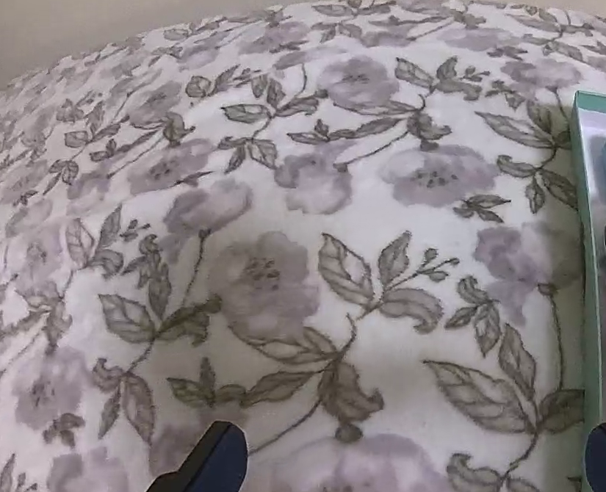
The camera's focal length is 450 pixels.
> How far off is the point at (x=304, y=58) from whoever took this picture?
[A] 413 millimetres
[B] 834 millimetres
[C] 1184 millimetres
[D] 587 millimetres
A
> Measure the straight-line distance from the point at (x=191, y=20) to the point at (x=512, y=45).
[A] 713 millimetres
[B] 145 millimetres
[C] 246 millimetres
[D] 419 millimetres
D
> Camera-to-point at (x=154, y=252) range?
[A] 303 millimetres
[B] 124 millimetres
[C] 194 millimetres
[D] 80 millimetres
A
